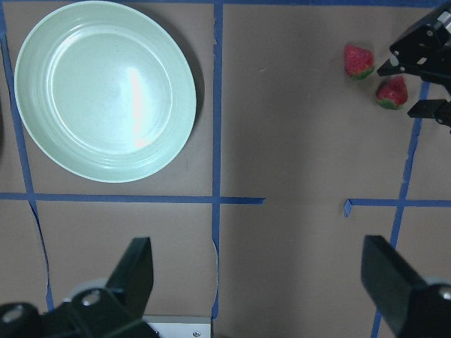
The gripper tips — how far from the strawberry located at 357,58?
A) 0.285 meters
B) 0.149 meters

A)

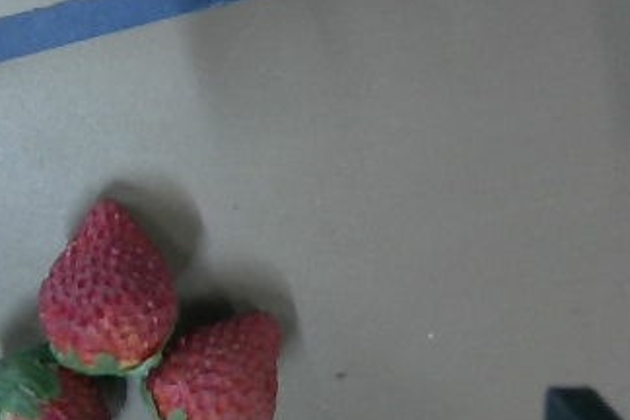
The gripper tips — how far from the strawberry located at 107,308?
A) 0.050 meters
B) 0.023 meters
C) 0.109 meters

A)

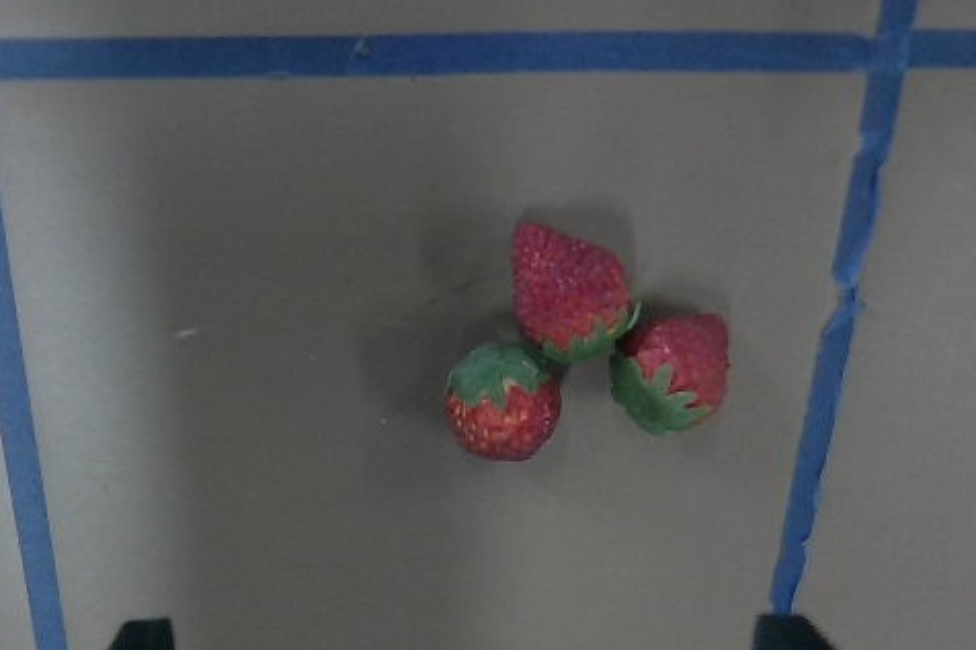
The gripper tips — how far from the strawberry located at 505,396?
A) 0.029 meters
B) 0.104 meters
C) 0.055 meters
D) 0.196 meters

B)

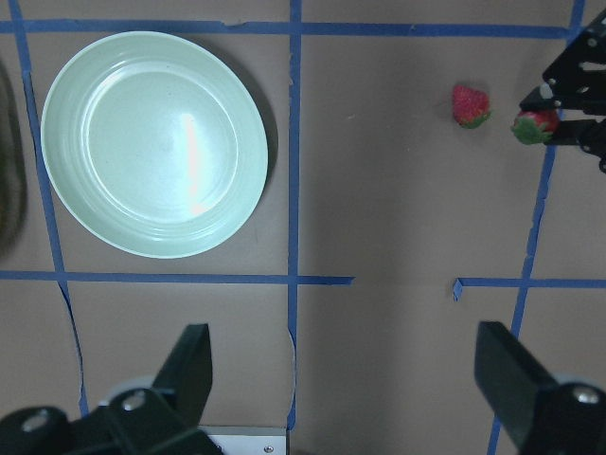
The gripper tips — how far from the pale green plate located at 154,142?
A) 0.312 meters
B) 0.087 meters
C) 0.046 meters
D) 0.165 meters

A)

